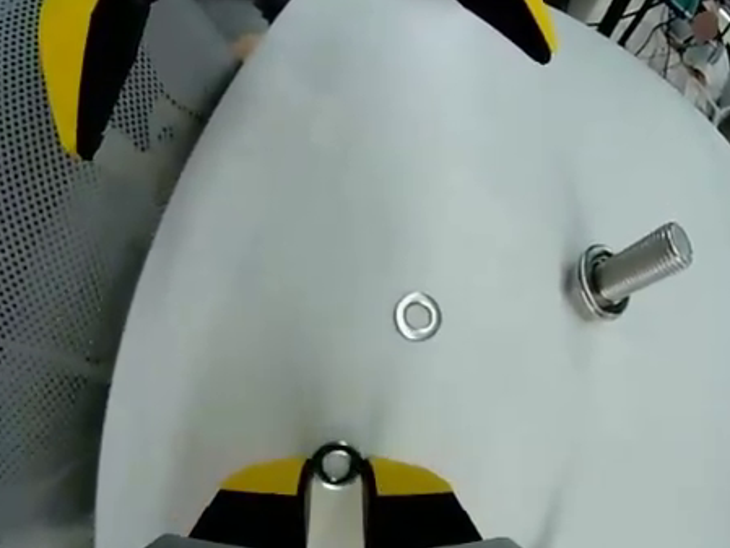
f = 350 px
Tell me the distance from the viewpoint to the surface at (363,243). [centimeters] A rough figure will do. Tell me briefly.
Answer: About 14 cm from the camera.
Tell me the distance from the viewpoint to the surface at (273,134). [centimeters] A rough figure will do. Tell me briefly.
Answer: About 16 cm from the camera.
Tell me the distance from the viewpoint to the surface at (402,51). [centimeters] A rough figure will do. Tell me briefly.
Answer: About 20 cm from the camera.
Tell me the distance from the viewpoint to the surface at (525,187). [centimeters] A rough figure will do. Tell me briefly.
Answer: About 17 cm from the camera.
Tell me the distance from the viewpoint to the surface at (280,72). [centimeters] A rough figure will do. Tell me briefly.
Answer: About 18 cm from the camera.
